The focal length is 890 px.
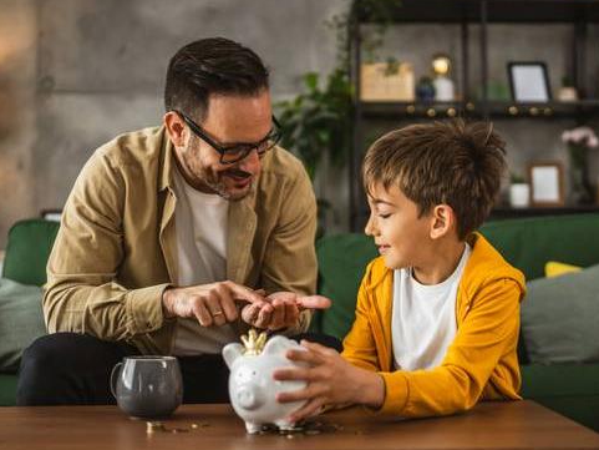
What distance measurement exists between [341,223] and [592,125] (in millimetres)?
1464

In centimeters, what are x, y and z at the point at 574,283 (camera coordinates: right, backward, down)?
(84, -268, 18)

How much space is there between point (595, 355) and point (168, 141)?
1.44 metres

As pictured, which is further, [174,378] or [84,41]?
[84,41]

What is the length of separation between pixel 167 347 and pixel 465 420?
812 millimetres

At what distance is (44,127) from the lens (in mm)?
4618

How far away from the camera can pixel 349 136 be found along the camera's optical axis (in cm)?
457

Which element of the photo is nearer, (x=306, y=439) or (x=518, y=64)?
(x=306, y=439)

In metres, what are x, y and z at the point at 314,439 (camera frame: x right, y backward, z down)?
(0.02, -1.12, 0.27)

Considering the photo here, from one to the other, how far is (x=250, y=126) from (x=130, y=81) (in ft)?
10.2

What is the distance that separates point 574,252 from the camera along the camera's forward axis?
2.91 metres

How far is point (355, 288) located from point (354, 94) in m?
1.88

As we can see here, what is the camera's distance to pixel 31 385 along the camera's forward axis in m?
1.58

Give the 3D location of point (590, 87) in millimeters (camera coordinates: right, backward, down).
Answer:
(1589, -4814, -747)

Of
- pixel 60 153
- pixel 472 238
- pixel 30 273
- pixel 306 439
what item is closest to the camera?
pixel 306 439

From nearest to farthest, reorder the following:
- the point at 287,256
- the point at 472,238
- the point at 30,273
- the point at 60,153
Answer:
the point at 472,238
the point at 287,256
the point at 30,273
the point at 60,153

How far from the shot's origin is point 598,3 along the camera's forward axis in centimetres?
456

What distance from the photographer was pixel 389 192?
1633 millimetres

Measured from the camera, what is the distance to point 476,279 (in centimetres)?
153

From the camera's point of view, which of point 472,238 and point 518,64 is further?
point 518,64

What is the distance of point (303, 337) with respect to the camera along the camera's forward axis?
6.07ft

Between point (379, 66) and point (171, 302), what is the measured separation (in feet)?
10.1

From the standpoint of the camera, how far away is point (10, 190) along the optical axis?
4.59 m
